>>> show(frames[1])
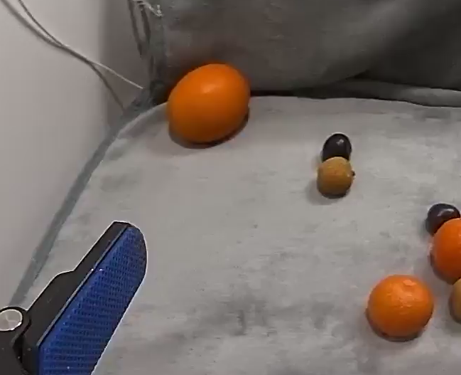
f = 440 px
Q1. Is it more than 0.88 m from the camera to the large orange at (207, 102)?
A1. nope

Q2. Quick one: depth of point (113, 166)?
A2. 0.374 m

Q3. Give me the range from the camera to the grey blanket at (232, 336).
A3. 0.248 m

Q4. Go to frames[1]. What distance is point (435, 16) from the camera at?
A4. 0.319 m

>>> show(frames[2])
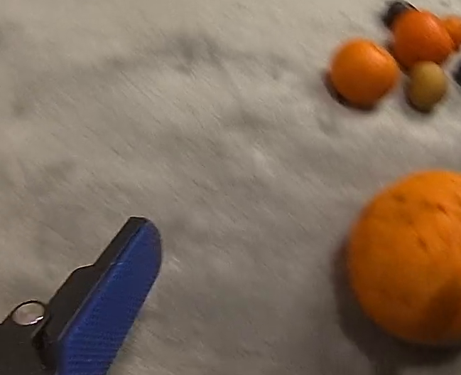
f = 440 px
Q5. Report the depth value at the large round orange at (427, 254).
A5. 0.120 m

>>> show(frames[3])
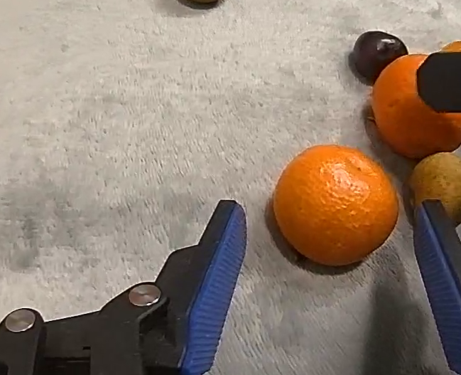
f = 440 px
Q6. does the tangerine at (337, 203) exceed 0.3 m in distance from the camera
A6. nope

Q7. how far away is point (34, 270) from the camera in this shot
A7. 0.118 m

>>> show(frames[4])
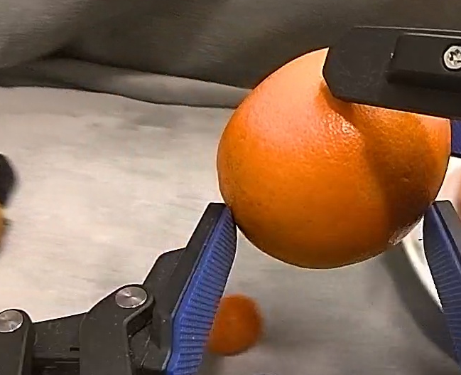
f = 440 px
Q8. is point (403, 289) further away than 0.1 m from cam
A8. yep

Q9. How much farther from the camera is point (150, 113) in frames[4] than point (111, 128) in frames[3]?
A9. 0.122 m

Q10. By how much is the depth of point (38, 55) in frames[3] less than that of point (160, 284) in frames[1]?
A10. 0.130 m

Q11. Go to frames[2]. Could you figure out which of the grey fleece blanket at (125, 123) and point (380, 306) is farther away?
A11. the grey fleece blanket at (125, 123)

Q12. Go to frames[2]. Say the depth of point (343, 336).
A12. 0.152 m

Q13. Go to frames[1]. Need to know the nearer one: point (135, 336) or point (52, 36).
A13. point (135, 336)

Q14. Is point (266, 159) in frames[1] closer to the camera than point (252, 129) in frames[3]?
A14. nope

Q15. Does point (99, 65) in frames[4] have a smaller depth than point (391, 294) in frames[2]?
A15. nope

